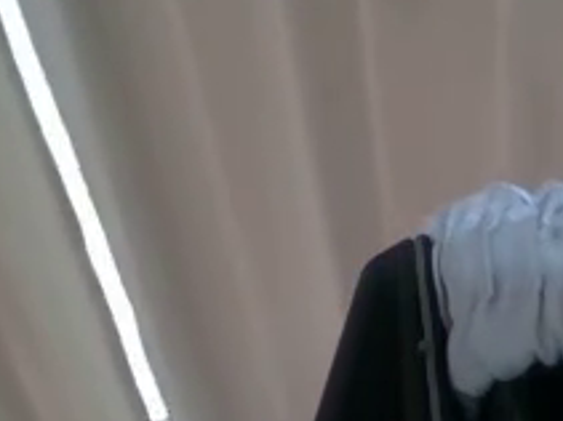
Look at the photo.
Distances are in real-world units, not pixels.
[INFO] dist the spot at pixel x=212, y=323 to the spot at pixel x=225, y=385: 85 millimetres
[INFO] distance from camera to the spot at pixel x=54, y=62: 697 millimetres
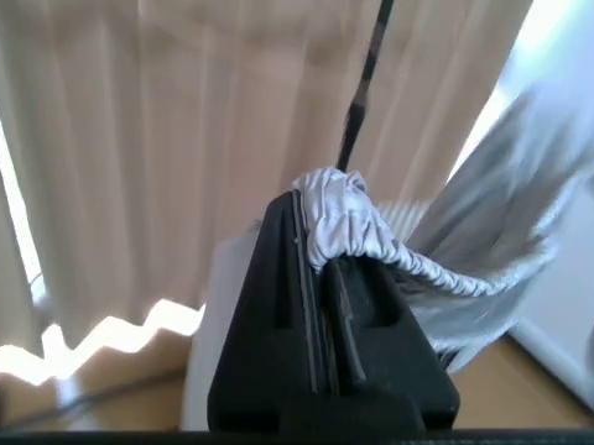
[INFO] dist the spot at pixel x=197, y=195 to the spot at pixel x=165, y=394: 530 millimetres
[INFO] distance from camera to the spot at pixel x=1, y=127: 677 millimetres
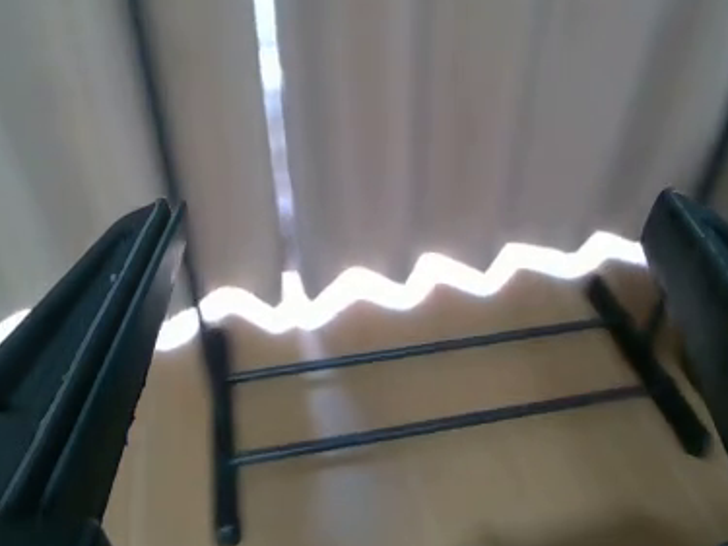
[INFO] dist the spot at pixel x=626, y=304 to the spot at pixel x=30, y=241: 1068 millimetres
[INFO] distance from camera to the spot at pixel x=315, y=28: 892 millimetres
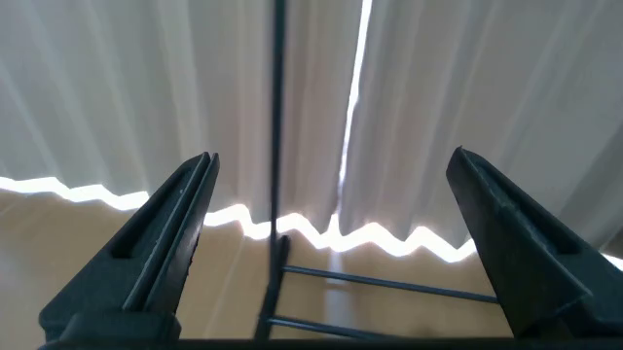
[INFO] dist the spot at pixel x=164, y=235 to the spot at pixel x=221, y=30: 711 millimetres
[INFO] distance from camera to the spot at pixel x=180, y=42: 767 millimetres
